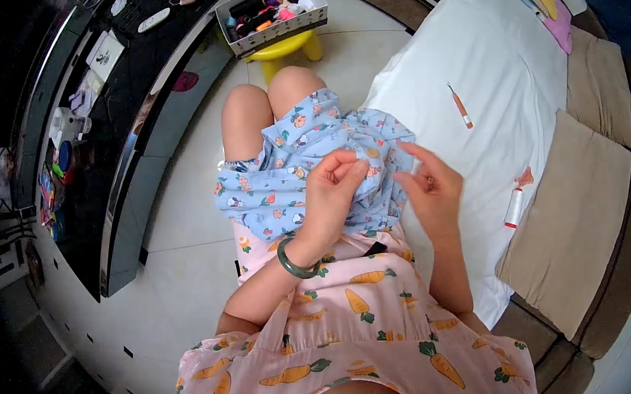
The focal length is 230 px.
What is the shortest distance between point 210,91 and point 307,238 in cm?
79.3

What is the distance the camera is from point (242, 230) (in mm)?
452

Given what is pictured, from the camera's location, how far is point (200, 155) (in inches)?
33.02

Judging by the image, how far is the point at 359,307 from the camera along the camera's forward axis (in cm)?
30.3

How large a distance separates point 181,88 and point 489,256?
1.344m

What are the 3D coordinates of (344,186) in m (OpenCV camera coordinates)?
(0.035, -0.013, 0.275)

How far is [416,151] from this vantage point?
0.769 feet

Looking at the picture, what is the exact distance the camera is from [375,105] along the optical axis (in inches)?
18.90

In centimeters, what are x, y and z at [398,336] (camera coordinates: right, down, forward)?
(9.5, 16.8, 22.6)

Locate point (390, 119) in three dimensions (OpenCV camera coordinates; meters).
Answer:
(0.155, -0.164, 0.450)

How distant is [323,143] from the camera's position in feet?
1.285

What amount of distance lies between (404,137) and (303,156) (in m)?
0.213

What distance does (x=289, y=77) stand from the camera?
37.9 centimetres

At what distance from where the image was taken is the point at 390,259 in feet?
1.216

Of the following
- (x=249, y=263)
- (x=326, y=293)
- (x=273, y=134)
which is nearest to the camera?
(x=326, y=293)

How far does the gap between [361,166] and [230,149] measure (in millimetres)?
251

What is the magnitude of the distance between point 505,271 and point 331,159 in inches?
26.30

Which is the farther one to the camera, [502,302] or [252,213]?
[502,302]

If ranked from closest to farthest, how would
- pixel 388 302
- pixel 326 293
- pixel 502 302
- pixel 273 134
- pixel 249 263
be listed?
1. pixel 388 302
2. pixel 326 293
3. pixel 273 134
4. pixel 249 263
5. pixel 502 302

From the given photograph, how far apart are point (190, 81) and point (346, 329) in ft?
3.543

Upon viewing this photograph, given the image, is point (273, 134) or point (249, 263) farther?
point (249, 263)

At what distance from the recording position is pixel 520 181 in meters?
0.485

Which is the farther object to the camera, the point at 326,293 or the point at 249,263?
the point at 249,263
